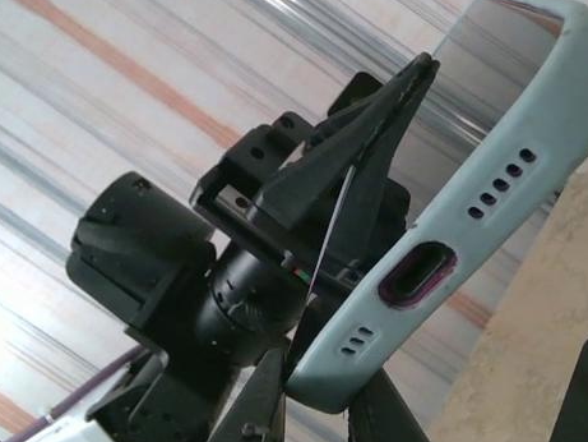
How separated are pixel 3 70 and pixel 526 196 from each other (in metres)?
0.909

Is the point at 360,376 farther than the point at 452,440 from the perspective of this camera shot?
No

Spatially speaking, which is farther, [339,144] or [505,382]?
[505,382]

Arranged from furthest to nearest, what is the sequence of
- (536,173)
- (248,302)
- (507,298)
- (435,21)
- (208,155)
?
(208,155) → (507,298) → (435,21) → (248,302) → (536,173)

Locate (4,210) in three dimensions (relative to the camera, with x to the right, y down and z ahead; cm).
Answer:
(-44.1, -1.7, 78.1)

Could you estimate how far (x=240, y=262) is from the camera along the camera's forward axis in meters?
0.242

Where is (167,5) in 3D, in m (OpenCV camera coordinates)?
(-0.211, -0.361, 0.838)

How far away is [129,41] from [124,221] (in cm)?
65.2

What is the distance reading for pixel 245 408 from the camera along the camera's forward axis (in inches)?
3.00

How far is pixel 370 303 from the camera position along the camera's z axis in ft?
0.264

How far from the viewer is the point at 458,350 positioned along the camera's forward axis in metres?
0.832

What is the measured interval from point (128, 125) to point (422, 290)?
0.804 metres

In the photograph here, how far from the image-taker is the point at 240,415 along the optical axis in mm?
74

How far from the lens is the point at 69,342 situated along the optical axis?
0.774 metres

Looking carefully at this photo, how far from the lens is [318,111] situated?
84.5 cm

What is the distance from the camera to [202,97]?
83.0cm

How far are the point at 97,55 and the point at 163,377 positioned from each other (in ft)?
2.264
